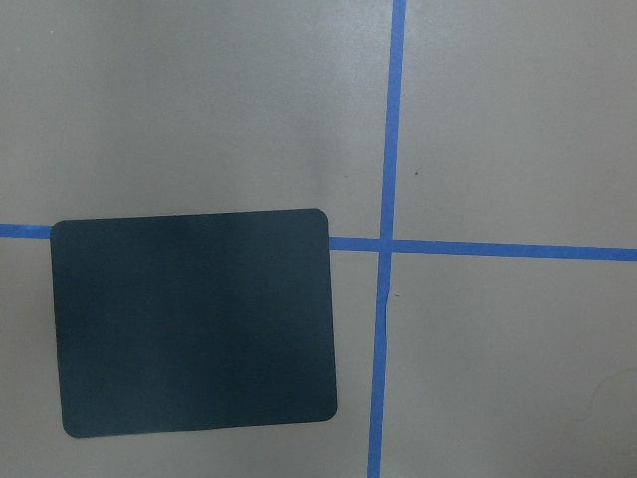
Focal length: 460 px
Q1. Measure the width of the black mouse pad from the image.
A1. Looks like 8.2 inches.

